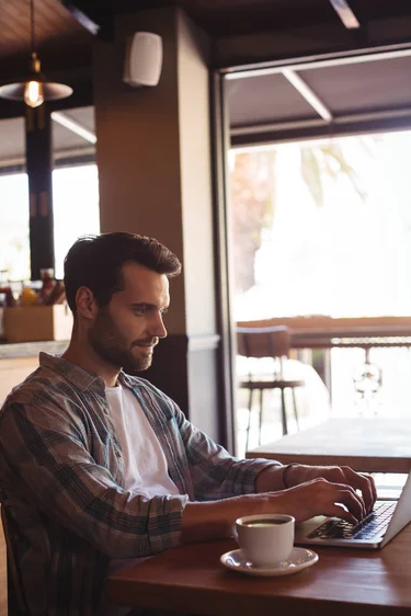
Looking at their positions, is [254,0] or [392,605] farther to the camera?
[254,0]

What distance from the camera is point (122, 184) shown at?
447 centimetres

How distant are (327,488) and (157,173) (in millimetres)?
3274

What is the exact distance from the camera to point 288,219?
15.4 meters

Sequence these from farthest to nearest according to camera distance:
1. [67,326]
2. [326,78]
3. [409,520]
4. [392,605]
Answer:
[326,78] > [67,326] > [409,520] > [392,605]

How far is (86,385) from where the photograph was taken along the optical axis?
1.49 m

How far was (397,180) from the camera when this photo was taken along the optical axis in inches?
559

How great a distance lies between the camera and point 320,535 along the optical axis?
1218 mm

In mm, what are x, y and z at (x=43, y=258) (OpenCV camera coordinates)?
(-948, -291, 4970)

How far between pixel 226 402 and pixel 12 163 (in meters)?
1.87

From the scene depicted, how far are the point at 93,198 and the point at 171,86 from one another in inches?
31.6

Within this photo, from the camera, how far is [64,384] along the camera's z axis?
1.45 metres

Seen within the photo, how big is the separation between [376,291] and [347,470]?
12.8m

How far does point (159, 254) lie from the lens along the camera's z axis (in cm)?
157

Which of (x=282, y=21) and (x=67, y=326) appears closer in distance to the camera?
(x=67, y=326)

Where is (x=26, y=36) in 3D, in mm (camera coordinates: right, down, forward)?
(-994, -1510, 4742)

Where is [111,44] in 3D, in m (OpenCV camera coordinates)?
(-0.50, -1.39, 4.50)

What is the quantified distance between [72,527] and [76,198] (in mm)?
3852

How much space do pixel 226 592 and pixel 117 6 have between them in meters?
3.91

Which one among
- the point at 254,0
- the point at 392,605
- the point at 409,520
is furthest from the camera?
the point at 254,0

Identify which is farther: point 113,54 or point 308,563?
point 113,54

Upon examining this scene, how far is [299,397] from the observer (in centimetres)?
772

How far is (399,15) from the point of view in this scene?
4.24 m
